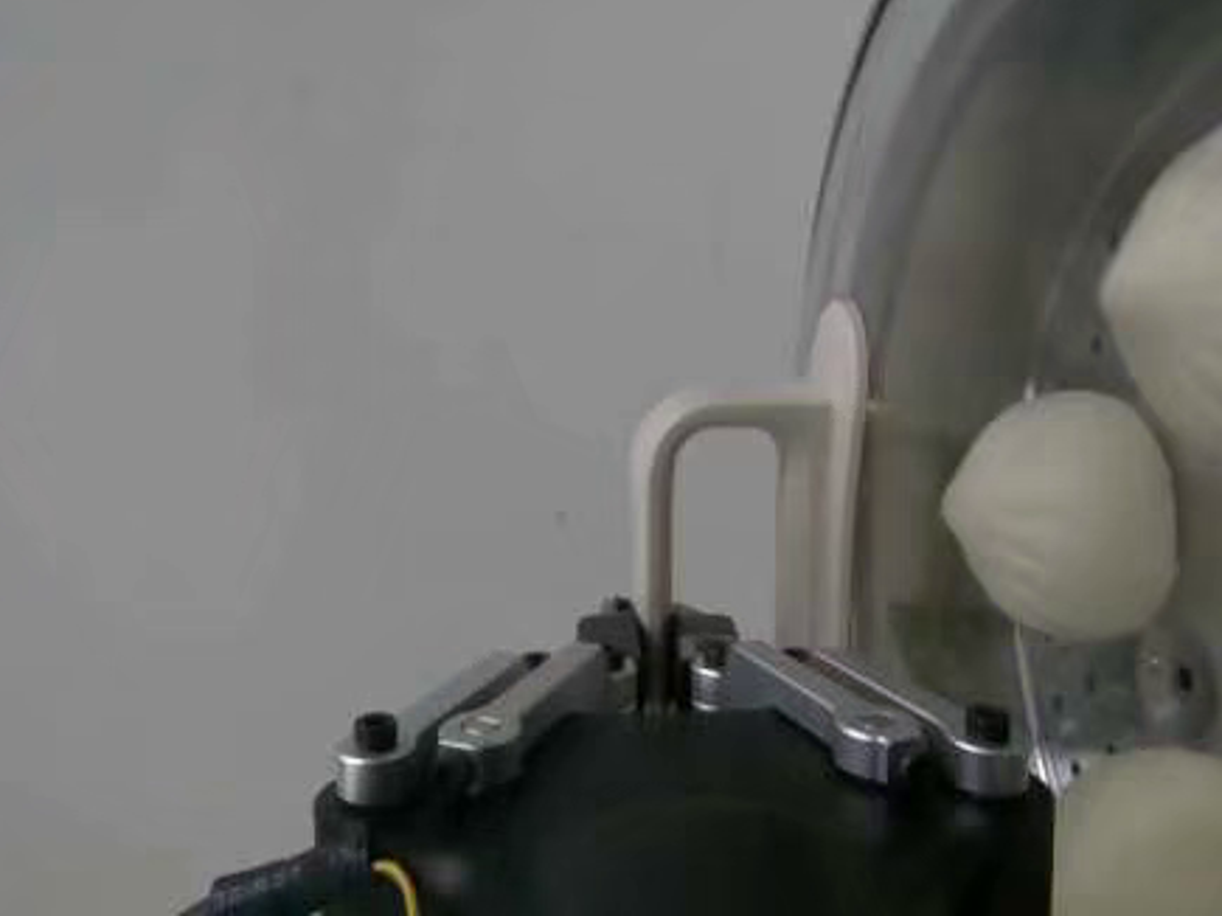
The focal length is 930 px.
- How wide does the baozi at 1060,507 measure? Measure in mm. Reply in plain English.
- Around 60mm across.
